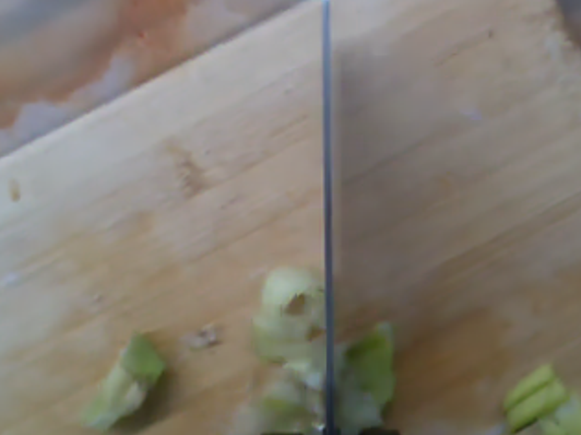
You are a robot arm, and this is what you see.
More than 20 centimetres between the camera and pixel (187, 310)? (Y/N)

Y

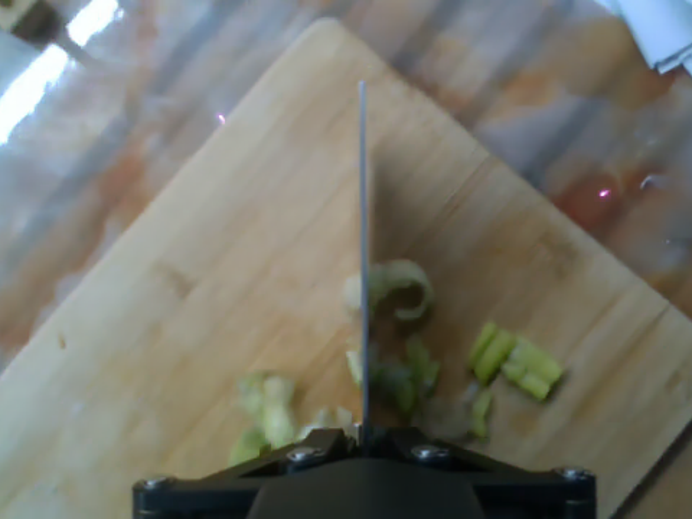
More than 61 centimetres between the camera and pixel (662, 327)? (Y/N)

N

